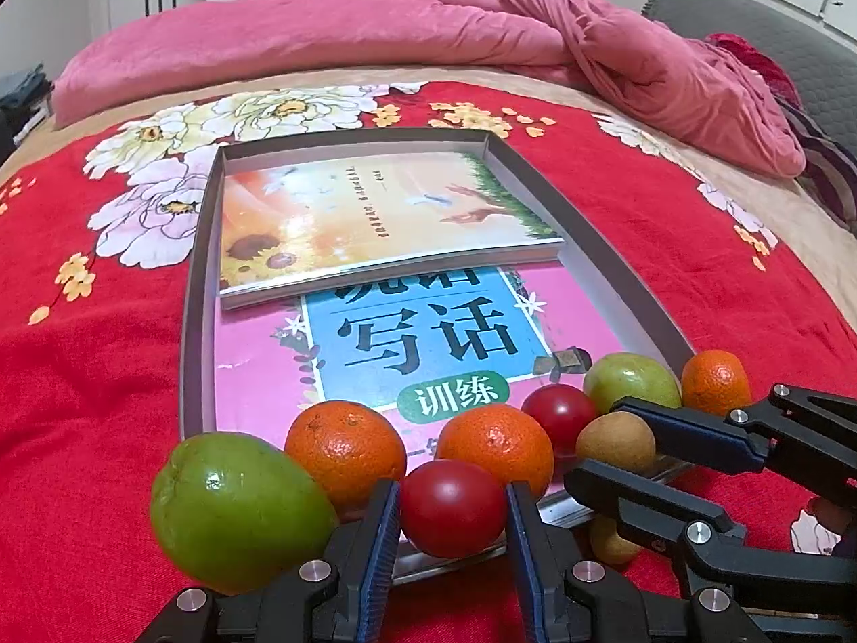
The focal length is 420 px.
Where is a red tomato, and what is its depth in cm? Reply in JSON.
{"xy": [451, 502], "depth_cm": 10.6}
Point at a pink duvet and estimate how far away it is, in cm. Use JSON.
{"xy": [598, 55], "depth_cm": 49.5}
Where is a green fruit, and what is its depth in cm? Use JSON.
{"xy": [621, 374], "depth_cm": 16.1}
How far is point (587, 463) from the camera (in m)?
0.123
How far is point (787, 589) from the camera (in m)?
0.068
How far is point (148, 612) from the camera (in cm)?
10.4
